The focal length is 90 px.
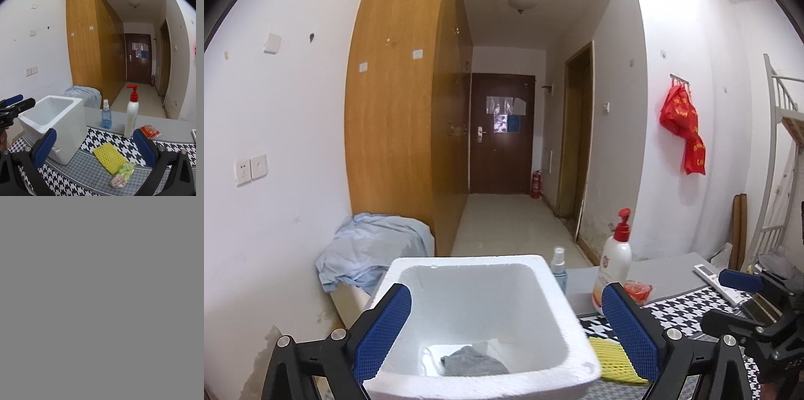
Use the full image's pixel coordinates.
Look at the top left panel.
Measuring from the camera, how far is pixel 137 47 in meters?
2.955

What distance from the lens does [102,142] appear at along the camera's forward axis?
0.314 metres

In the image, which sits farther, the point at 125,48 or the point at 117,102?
the point at 125,48

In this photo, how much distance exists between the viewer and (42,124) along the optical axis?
31.2 centimetres

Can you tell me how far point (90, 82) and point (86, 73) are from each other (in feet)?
0.553

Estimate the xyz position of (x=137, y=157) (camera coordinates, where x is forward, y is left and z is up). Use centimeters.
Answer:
(23.6, -13.0, -19.2)

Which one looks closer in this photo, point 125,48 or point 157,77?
point 157,77

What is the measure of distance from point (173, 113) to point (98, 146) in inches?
61.39

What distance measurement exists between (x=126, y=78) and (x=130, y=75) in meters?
0.252

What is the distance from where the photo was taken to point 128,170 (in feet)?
0.577

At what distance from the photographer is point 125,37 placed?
2.971 m

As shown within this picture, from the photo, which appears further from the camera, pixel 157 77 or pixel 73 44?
pixel 157 77

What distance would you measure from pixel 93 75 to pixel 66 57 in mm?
582

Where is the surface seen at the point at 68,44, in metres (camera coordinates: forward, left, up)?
(1.366, 0.515, 0.947)

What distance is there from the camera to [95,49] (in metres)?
1.233

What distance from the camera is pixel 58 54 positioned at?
1.237m

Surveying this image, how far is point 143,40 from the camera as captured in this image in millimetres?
2724

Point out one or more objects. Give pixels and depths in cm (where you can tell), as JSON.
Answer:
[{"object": "yellow foam net", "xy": [109, 156]}, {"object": "box", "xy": [67, 126], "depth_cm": 22.9}, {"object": "red packet", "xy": [149, 130], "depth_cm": 30.8}, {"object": "blue spray bottle", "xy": [106, 117], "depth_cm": 36.3}]
